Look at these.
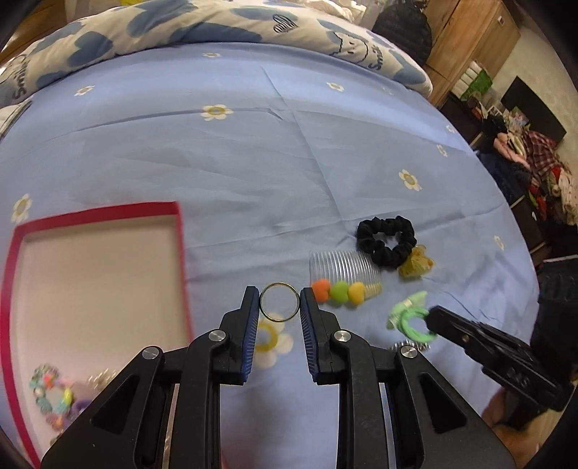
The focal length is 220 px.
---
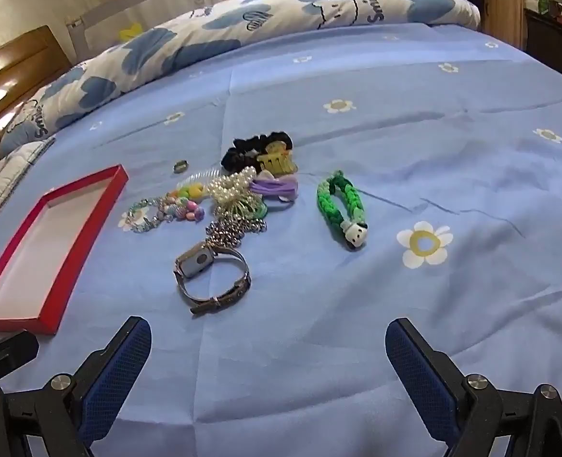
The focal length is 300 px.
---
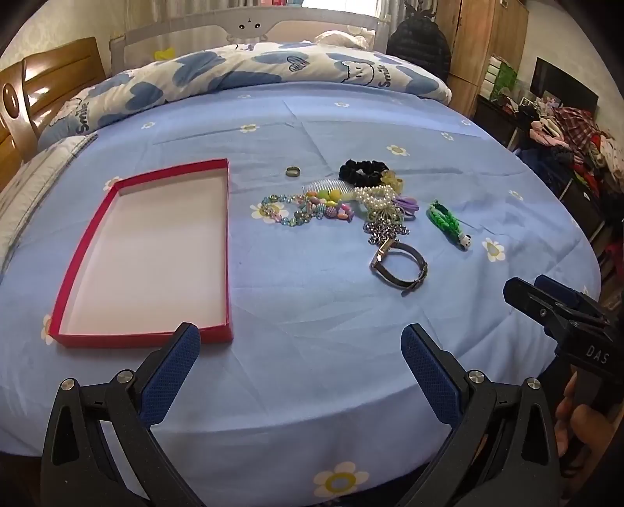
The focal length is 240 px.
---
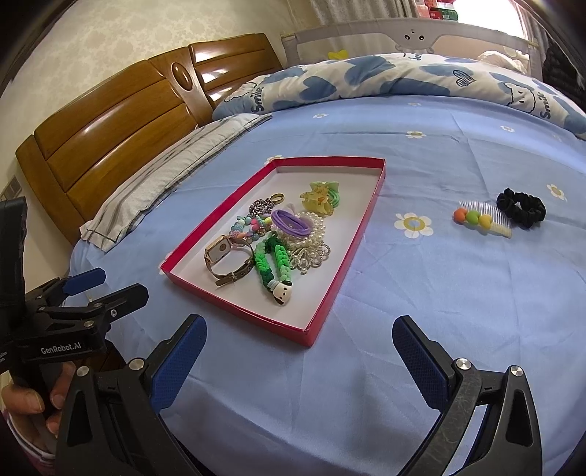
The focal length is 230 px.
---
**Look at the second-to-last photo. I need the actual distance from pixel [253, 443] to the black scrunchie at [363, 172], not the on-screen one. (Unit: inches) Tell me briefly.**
approx 15.8 inches

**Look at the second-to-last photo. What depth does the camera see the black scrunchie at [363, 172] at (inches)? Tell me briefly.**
Its depth is about 15.1 inches.

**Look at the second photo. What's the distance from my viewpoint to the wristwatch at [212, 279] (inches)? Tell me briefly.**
About 9.7 inches.

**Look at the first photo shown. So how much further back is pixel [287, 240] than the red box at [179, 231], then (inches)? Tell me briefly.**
1.9 inches, approximately.

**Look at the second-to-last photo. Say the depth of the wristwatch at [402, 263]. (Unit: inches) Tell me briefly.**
Depth: 10.1 inches.

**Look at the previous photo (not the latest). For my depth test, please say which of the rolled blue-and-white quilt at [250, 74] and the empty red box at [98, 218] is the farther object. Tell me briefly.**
The rolled blue-and-white quilt sits farther back.

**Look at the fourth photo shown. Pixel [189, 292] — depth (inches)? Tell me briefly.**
About 9.6 inches from the camera.

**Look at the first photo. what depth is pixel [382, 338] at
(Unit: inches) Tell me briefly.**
Depth: 7.3 inches.

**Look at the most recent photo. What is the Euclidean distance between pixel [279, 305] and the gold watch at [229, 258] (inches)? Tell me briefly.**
Estimated: 4.1 inches.

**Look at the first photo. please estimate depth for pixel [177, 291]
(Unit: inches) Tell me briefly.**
Close to 6.5 inches.

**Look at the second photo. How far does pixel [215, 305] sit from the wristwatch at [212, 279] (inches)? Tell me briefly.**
approx 1.3 inches

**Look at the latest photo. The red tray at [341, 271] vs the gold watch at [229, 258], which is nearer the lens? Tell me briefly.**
Pretty sure it's the red tray.

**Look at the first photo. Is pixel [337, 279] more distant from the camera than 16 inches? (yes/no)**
No.

